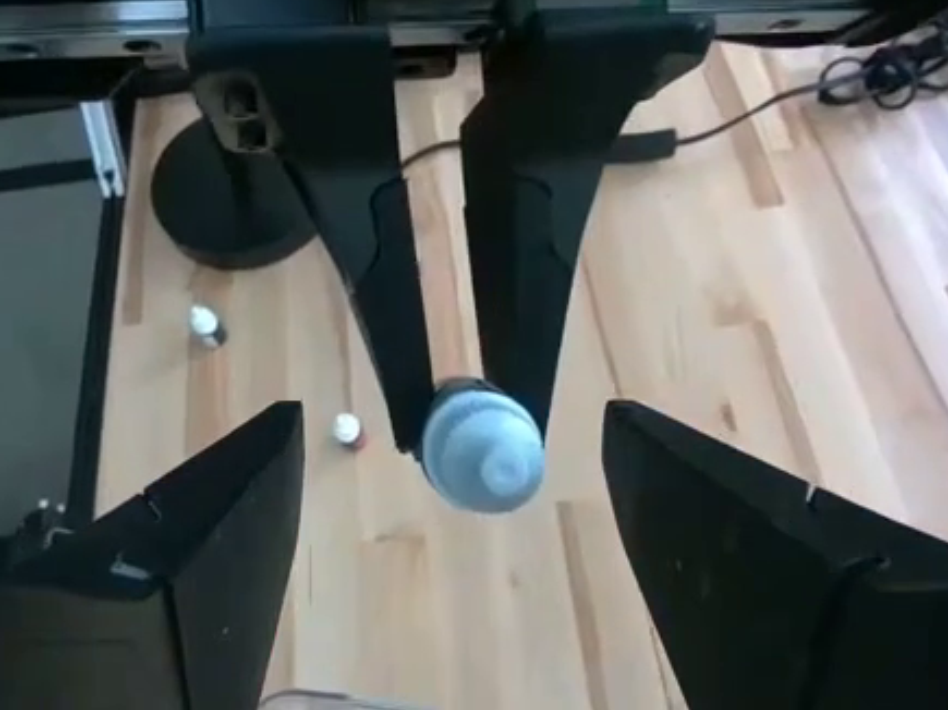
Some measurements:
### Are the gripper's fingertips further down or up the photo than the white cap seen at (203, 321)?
Down.

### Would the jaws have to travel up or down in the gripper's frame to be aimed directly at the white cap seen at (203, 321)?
Down.

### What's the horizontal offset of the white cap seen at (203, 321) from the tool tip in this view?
Left 155 mm.

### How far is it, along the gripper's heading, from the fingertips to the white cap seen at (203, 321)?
Approximately 384 mm.

